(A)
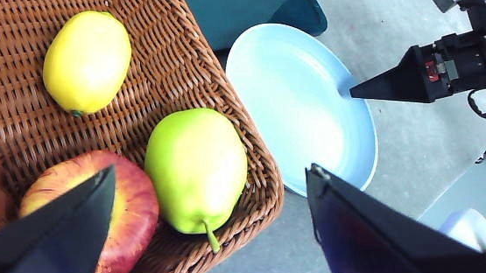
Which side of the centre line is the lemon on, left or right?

left

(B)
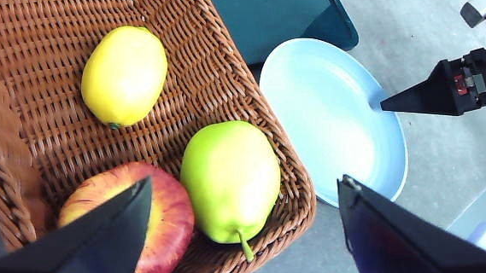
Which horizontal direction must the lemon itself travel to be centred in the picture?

right

